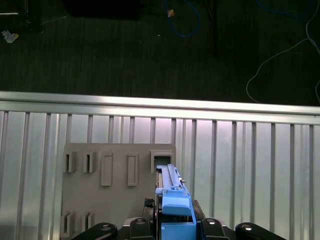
[request] The ribbed metal table at [250, 165] to the dark floor at [125, 50], how far?
[reply] roughly 1.054 m
[request] The grey slotted fixture at [115, 185] to the surface at [156, 34], how far?
[reply] roughly 1.090 m
[request] The surface at [210, 166] to the surface at [188, 104], how far?
[reply] roughly 0.128 m
